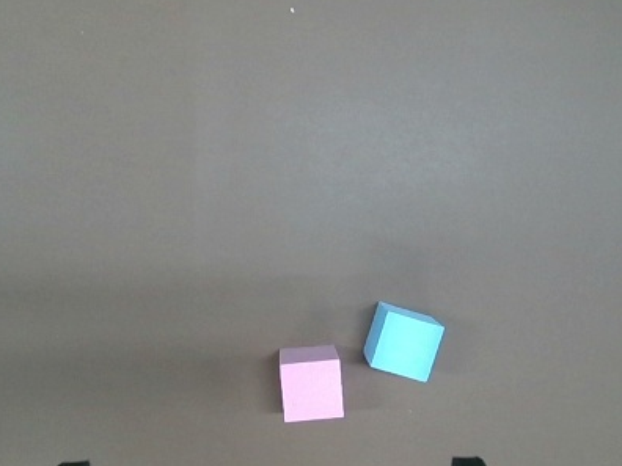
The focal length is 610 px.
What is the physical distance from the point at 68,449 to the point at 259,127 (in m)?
0.41

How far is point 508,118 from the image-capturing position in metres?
0.65

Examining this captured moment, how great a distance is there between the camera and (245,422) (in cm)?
66.3

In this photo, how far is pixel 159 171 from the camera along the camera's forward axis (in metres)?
0.65

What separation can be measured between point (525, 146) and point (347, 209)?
0.666 ft

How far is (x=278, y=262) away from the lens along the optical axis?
2.147ft

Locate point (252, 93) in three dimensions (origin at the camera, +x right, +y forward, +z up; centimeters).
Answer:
(-6.2, 64.3, 14.7)

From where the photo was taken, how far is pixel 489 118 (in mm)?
652

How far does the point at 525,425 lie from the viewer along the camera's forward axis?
67.3 cm

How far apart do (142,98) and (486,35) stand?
0.37 metres

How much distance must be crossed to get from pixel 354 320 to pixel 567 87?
13.42 inches

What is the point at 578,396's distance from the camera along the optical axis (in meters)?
0.67

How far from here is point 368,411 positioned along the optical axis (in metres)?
0.67

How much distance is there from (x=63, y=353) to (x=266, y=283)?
0.23 m

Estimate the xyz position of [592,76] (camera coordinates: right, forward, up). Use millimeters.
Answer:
(303, 653, 169)

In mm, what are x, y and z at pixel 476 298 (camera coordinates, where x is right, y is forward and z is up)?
(181, 663, -72)

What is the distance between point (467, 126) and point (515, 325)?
22.5 centimetres

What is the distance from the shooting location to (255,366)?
2.165 feet
